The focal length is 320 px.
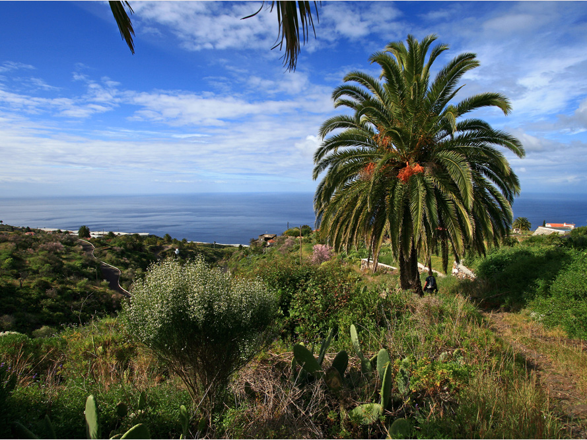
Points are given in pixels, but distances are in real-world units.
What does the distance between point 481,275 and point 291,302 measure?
9491 mm

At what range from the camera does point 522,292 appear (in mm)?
10315

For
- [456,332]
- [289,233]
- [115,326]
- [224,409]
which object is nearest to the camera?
[224,409]

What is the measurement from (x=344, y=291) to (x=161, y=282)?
465cm

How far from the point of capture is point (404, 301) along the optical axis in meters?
7.52

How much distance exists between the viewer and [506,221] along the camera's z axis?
31.9ft

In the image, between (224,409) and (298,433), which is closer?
(298,433)

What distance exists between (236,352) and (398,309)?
4.23 meters

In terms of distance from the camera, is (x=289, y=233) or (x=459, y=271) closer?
(x=459, y=271)

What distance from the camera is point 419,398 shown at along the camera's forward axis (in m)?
4.35

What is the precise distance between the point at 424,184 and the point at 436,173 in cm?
65

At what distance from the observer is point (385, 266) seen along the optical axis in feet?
59.0

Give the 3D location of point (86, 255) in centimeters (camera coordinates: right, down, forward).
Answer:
(-1800, 312, 2832)

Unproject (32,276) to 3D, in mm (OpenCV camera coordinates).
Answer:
(-16580, 3577, 20715)

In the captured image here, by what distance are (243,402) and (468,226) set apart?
23.4 ft

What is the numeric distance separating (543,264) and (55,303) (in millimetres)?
23397

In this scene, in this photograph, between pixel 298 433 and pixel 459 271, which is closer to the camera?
pixel 298 433

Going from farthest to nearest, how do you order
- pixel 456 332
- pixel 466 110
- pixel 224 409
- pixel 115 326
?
pixel 466 110, pixel 115 326, pixel 456 332, pixel 224 409

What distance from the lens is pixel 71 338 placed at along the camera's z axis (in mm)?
7310

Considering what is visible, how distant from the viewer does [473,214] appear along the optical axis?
31.2ft

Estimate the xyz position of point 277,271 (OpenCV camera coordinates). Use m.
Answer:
(-0.42, 1.41, 8.77)

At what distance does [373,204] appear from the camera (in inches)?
372

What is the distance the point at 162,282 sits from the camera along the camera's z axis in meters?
4.55
